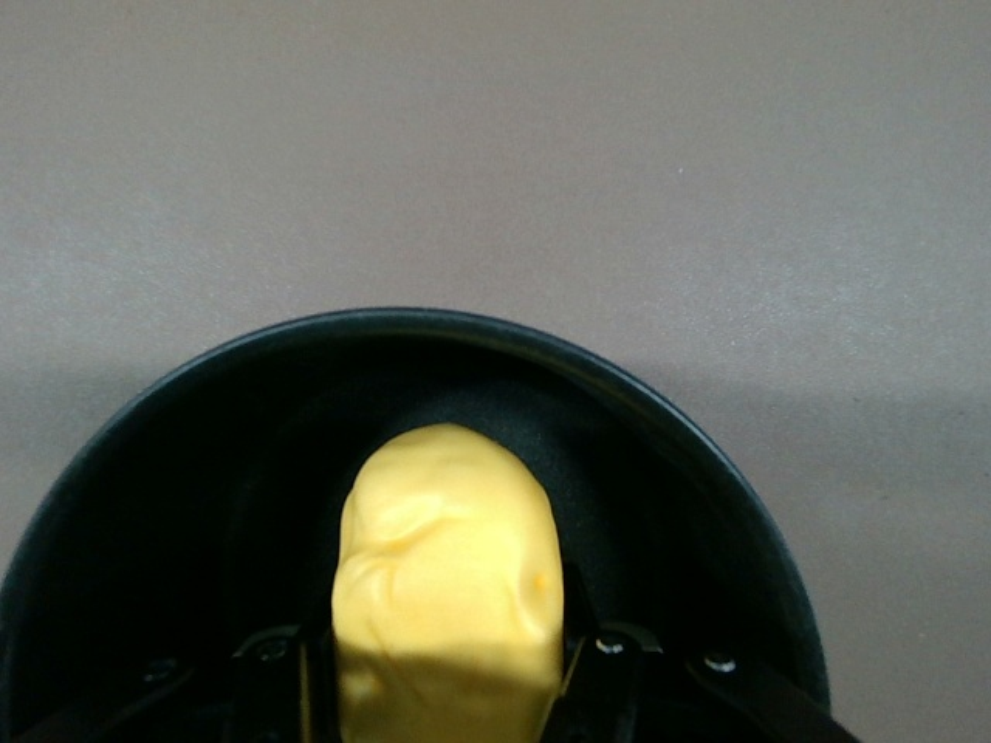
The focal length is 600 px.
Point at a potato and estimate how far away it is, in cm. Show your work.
Pixel: (449, 575)
Opposite edges: (333, 583), (562, 583)
Size in pixels = 562 - 333 = 229 px
True size ≈ 4.6 cm
Distance = focal length · true size / size in pixels = 600 · 4.6 / 229 = 12.1 cm
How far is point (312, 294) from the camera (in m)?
0.203
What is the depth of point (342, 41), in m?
0.202
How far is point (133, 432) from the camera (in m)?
0.122
